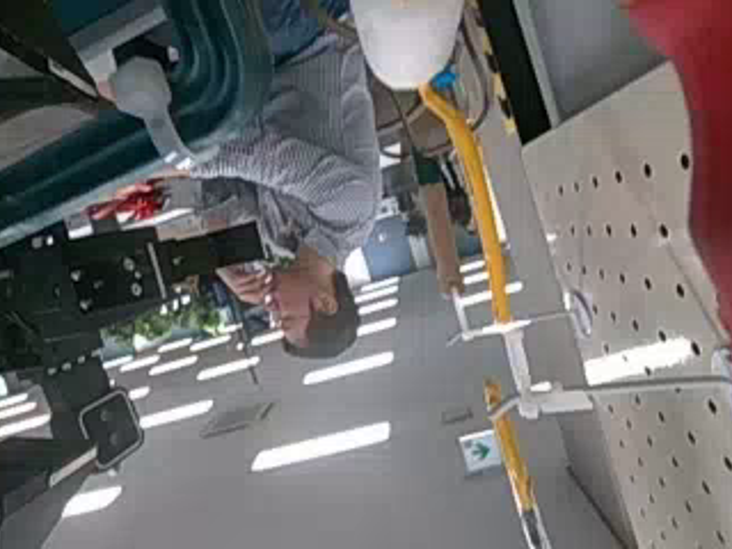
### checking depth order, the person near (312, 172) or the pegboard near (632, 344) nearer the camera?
pegboard

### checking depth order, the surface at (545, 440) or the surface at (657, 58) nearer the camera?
surface at (657, 58)

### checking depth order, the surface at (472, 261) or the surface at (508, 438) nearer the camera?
surface at (508, 438)

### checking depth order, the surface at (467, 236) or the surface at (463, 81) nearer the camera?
surface at (463, 81)

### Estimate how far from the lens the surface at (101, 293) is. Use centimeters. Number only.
22.8

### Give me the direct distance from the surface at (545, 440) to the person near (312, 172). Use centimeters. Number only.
267.1

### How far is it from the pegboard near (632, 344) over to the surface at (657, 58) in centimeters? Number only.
16.1

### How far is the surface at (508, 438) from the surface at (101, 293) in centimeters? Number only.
29.6

